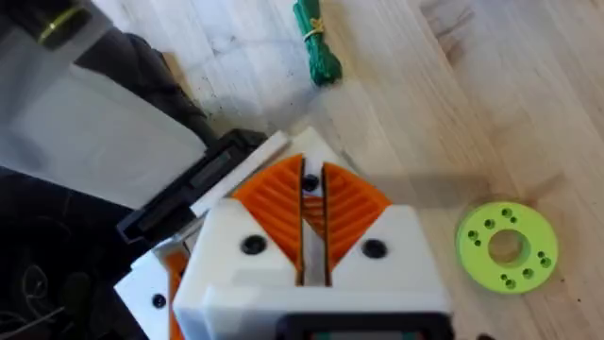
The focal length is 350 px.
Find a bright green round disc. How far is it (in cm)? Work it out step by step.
Location: (512, 277)
Edges: (506, 202), (506, 293)
Size in pixels = 293 - 202 = 91 px
Real size ≈ 8.7 cm
Depth = focal length * real size / size in pixels = 350 * 8.7 / 91 = 33.5 cm
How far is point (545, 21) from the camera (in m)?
0.351
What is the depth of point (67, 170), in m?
0.163
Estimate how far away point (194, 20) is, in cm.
41.6
